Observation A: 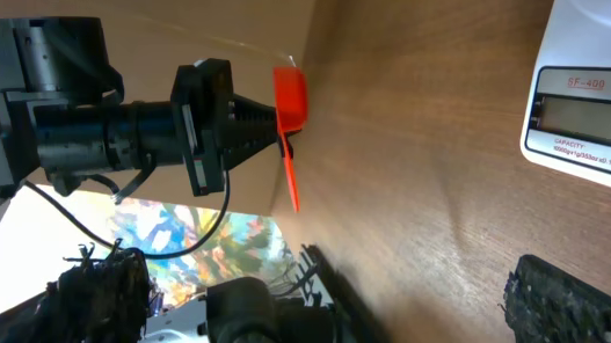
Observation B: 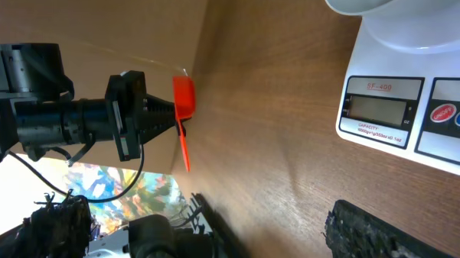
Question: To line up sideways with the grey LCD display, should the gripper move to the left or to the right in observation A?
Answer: Right.

